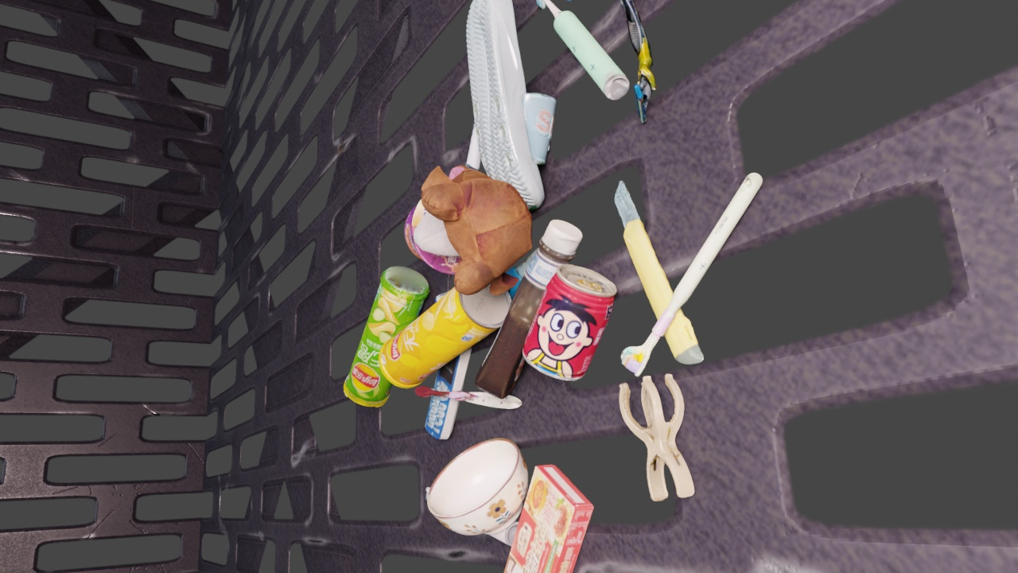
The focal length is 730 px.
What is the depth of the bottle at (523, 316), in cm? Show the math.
Opposite edges: (567, 222), (488, 393)
Physical size parallel to the image plane ≈ 19.5 cm
Apparent size = √((567 − 488)² + (393 − 222)²) = 188 px
Depth = focal length × physical size / apparent size = 730 × 19.5 / 188 = 75.7 cm
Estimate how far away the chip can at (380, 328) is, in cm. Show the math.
Opposite edges: (410, 268), (363, 406)
Physical size parallel to the image plane ≈ 21.5 cm
Apparent size = √((410 − 363)² + (406 − 268)²) = 146 px
Depth = focal length × physical size / apparent size = 730 × 21.5 / 146 = 107.5 cm
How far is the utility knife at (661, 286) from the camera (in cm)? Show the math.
Opposite edges: (614, 195), (693, 364)
Physical size parallel to the image plane ≈ 16.3 cm
Apparent size = √((693 − 614)² + (364 − 195)²) = 187 px
Depth = focal length × physical size / apparent size = 730 × 16.3 / 187 = 63.6 cm
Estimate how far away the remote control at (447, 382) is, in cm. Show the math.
Opposite edges: (464, 352), (442, 440)
Physical size parallel to the image plane ≈ 11.7 cm
Apparent size = √((464 − 442)² + (440 − 352)²) = 91 px
Depth = focal length × physical size / apparent size = 730 × 11.7 / 91 = 93.9 cm
